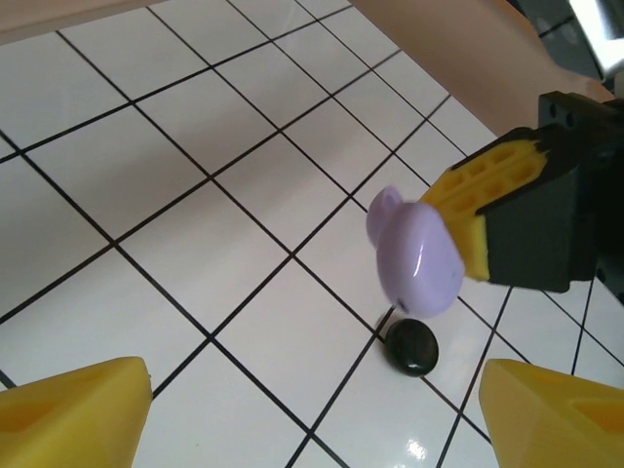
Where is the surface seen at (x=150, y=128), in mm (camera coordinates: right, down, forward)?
(-142, -96, 342)

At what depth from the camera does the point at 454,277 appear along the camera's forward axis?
15.5 cm

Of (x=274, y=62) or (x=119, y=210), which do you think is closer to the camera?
(x=119, y=210)

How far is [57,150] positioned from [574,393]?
351mm

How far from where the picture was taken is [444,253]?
14.7 cm

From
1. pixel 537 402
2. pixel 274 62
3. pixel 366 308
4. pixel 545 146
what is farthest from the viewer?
pixel 274 62

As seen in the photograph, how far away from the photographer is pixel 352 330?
12.97 inches

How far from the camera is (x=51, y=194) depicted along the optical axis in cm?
28.3

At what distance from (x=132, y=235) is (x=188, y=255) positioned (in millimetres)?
45

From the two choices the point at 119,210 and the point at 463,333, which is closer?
the point at 119,210

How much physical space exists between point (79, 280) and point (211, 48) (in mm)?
286

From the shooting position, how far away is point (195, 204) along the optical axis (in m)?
0.326

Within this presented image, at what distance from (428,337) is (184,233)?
0.730 feet

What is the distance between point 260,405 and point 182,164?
0.687ft

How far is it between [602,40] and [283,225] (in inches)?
10.22

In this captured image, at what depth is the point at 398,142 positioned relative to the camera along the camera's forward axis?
0.469m

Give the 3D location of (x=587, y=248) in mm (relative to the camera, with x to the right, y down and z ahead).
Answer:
(114, 5, 157)

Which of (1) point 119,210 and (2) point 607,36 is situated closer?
(2) point 607,36

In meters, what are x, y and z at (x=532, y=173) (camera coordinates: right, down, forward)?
(0.088, -0.025, 0.152)

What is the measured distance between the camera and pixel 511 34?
54.5 cm

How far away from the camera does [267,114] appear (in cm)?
40.6

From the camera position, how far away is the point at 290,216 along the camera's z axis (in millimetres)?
357

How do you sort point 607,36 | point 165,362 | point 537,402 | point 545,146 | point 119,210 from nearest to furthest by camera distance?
1. point 537,402
2. point 607,36
3. point 545,146
4. point 165,362
5. point 119,210
